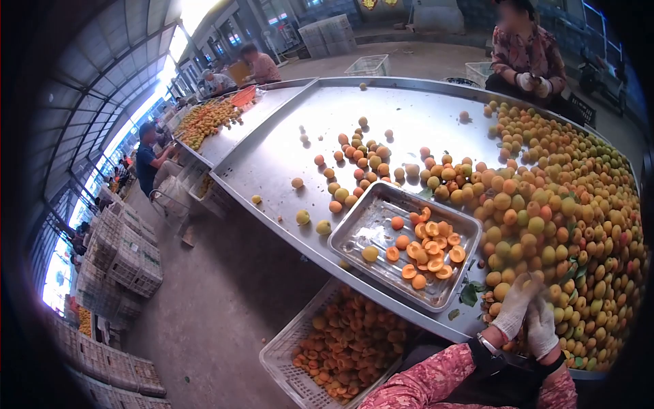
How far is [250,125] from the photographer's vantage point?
1490 millimetres

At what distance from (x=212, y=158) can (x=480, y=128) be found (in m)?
1.591

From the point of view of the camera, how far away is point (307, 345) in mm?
675

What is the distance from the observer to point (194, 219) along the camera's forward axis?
1.605 meters

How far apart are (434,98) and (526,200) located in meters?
0.694

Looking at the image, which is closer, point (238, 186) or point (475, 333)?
point (475, 333)

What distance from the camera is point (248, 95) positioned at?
1.847m

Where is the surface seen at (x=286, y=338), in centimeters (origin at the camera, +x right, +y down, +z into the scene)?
(-18.3, 49.5, 59.9)

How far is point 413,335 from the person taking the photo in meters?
0.505

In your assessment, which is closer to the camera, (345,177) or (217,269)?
(345,177)

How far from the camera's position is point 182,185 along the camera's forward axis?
1.597 meters

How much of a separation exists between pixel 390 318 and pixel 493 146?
71.0 centimetres

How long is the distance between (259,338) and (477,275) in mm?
1020

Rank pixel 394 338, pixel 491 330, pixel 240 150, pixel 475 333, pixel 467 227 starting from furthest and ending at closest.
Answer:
1. pixel 240 150
2. pixel 394 338
3. pixel 467 227
4. pixel 475 333
5. pixel 491 330

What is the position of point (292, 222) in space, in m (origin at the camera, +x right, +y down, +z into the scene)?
(-0.160, 0.085, 0.701)

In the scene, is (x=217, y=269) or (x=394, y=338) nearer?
(x=394, y=338)

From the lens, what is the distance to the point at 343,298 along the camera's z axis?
0.702 m

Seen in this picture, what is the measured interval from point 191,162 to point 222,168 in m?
1.187

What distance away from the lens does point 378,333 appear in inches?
21.87

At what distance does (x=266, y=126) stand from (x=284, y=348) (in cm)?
118.9

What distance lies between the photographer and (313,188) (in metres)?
0.766

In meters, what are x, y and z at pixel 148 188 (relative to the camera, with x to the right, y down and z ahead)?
(-2.174, -0.101, 1.647)

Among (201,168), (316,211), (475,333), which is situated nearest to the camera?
(475,333)
